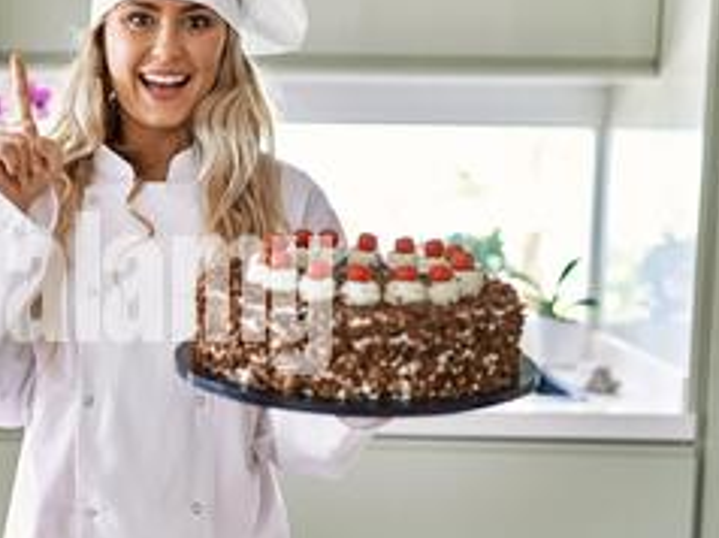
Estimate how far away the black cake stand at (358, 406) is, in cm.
129.3
